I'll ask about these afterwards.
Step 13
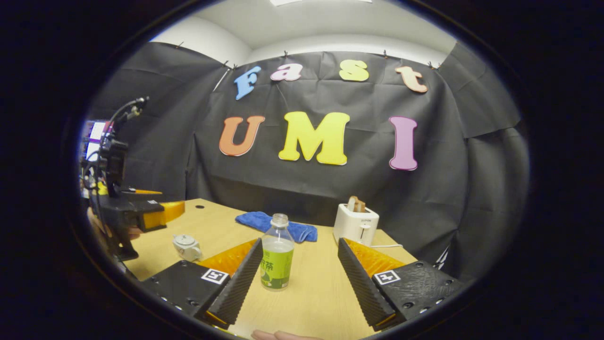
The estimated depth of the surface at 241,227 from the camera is 586mm.
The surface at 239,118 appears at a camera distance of 944mm.
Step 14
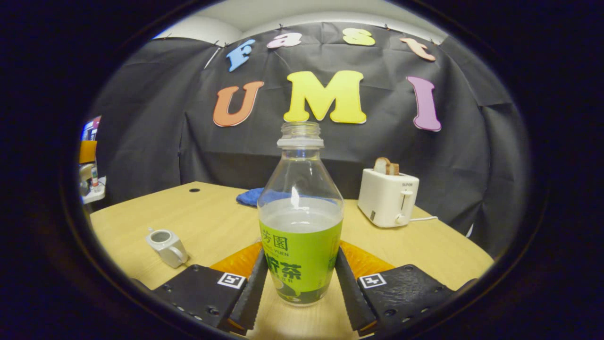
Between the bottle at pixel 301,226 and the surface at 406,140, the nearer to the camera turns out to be the bottle at pixel 301,226.
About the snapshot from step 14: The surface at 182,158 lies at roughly 839mm from the camera.
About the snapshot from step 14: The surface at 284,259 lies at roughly 92mm from the camera.
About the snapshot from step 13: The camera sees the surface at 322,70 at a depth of 817mm.
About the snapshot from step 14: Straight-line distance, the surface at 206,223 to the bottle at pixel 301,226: 390mm.
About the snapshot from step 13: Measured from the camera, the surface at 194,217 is 559mm away.
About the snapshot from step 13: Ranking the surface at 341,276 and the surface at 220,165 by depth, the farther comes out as the surface at 220,165.
